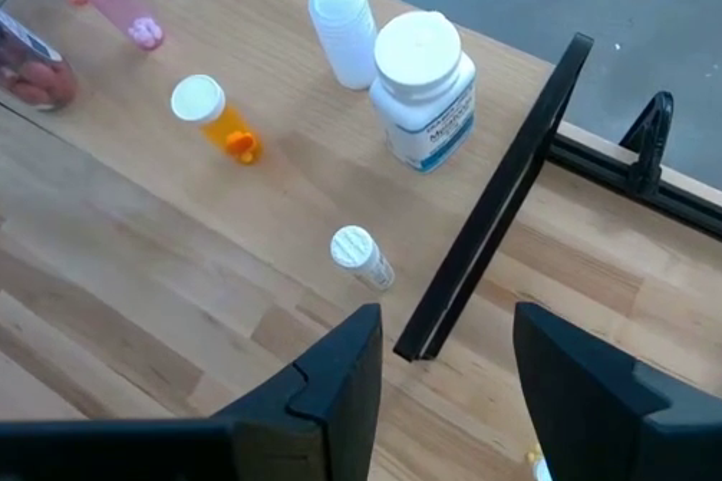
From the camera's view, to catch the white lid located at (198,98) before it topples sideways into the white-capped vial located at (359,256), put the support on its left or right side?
Right
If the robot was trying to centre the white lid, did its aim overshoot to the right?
Yes
